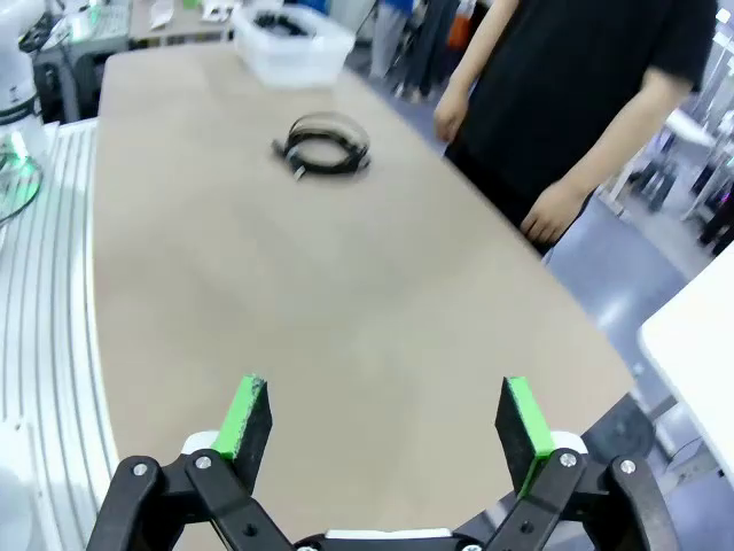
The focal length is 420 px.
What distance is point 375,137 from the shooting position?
0.746 meters

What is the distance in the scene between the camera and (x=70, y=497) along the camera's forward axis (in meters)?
0.357

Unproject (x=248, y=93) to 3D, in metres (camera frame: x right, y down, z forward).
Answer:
(-0.250, -0.396, 0.775)

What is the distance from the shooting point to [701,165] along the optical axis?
367.2cm

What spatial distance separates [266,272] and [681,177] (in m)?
5.507

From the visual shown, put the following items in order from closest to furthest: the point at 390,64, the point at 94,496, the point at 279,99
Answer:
the point at 94,496, the point at 279,99, the point at 390,64

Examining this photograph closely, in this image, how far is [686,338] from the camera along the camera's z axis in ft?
1.915

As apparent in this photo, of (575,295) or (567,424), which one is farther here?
(575,295)

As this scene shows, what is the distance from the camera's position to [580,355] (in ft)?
1.639

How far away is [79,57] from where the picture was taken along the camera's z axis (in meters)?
1.533

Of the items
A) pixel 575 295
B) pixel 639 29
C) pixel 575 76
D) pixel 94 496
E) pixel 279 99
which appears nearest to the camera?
pixel 94 496

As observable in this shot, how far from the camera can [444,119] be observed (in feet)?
3.277

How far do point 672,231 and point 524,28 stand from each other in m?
3.353

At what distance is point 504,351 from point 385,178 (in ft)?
1.112

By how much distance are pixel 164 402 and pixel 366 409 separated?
19.1cm

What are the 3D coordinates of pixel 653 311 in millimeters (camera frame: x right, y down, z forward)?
(1740, 164, 2122)

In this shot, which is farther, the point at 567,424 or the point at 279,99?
the point at 279,99

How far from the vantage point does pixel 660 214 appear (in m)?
3.178

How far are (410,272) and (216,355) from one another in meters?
0.259

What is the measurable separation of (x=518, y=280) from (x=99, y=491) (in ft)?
2.044

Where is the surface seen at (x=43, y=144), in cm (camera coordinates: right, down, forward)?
(-77.3, -33.4, 72.5)

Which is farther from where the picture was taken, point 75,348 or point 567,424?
point 75,348

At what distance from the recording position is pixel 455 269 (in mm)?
550
